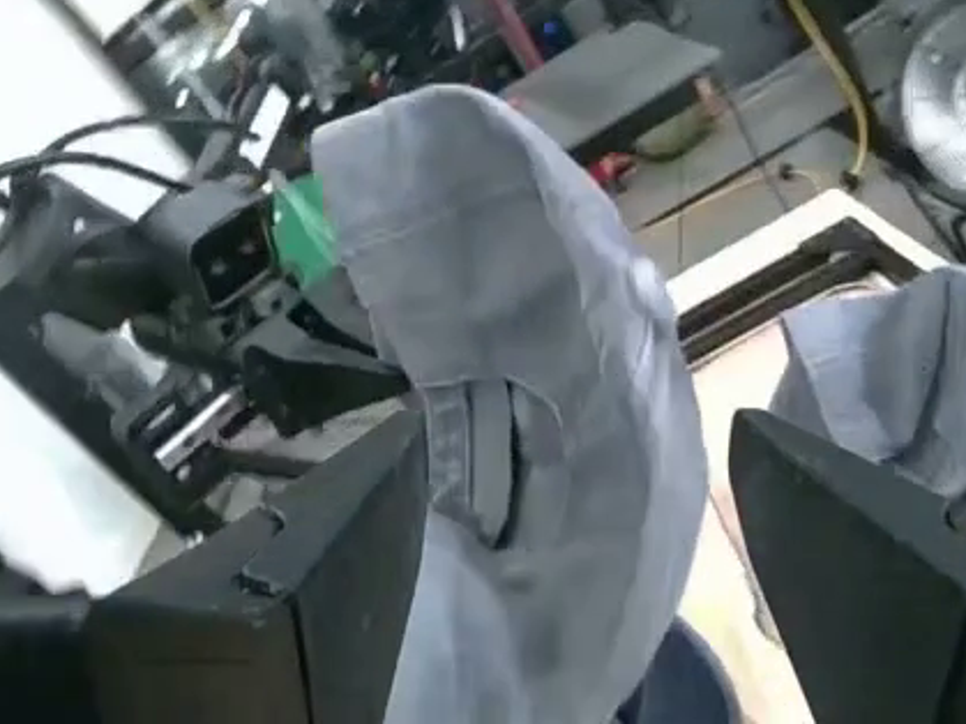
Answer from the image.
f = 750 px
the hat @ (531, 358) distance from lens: 24.6 cm
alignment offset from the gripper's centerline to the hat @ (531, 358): 0.7 cm left / 4.5 cm down
